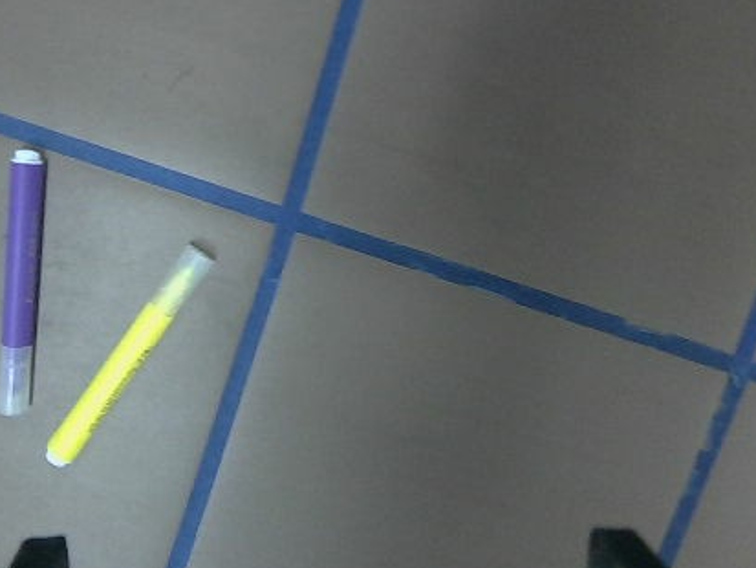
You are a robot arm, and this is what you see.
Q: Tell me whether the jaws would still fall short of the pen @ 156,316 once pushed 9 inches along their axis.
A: yes
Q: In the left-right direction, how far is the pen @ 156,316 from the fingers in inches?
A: left: 2.7 inches
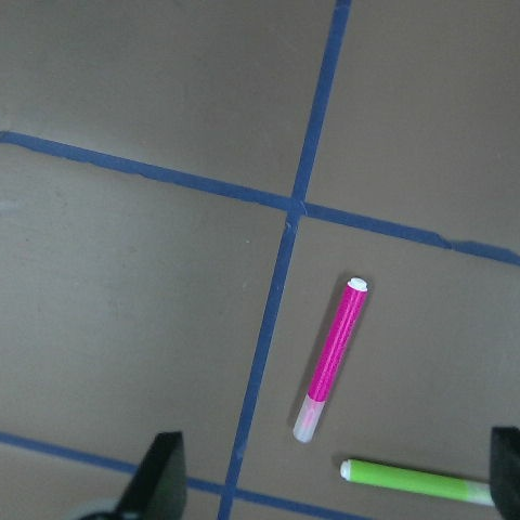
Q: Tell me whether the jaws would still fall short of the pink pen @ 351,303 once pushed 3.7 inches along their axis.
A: yes
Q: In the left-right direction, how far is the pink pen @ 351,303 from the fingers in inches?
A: right: 1.0 inches
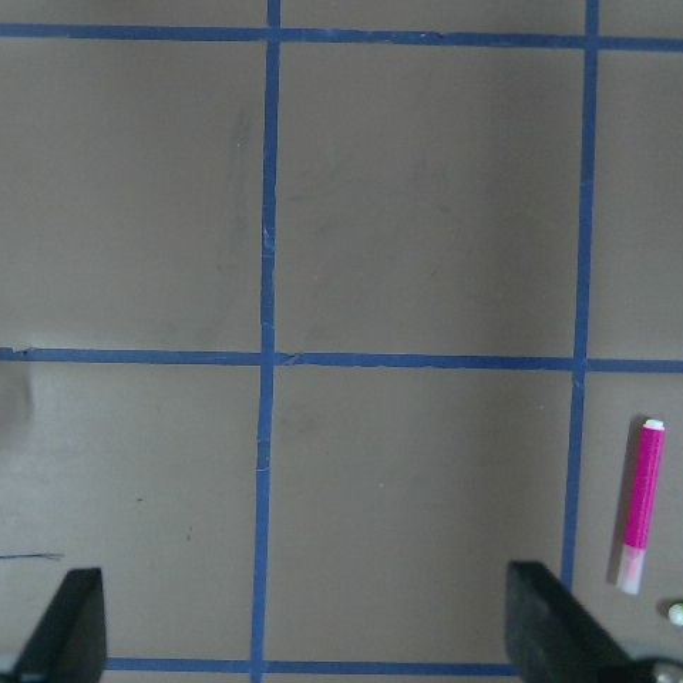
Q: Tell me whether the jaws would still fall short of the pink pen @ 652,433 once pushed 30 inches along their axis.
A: no
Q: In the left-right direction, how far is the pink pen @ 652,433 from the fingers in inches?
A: right: 11.4 inches
